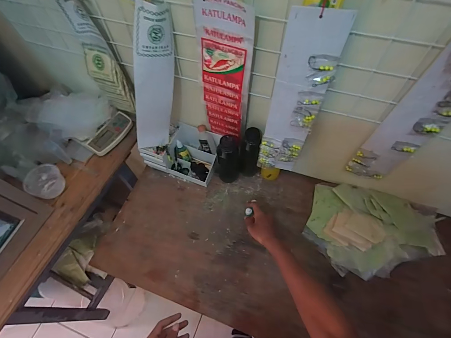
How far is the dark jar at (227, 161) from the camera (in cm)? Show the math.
Edges: (227, 134), (227, 183)
Actual size ≈ 14.5 cm
Apparent size = 183 - 134 = 49 px
Focal length ≈ 250 px
Depth = focal length × actual size / apparent size = 250 × 14.5 / 49 = 74.0 cm
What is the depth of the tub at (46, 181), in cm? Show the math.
Edges: (22, 181), (65, 181)
Actual size ≈ 12.4 cm
Apparent size = 65 - 22 = 43 px
Depth = focal length × actual size / apparent size = 250 × 12.4 / 43 = 72.1 cm
